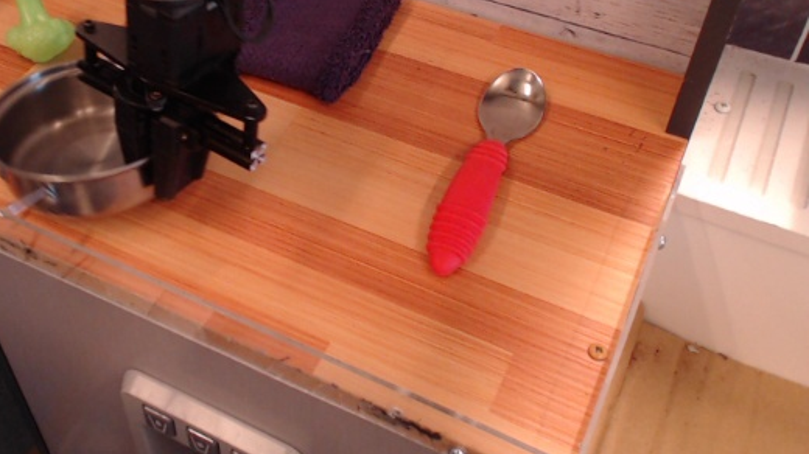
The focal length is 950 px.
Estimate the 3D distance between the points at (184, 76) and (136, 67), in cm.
2.2
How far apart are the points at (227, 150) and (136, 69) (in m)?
0.05
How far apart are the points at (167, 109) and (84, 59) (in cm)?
5.2
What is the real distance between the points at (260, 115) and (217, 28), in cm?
4.5
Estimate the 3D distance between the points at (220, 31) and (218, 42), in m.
0.005
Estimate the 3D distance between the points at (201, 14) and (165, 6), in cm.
2.0
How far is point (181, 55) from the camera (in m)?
0.39
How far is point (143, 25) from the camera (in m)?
0.38
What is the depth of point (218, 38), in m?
0.40
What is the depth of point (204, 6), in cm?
38.6
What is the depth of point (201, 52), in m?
0.40
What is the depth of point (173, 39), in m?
0.38
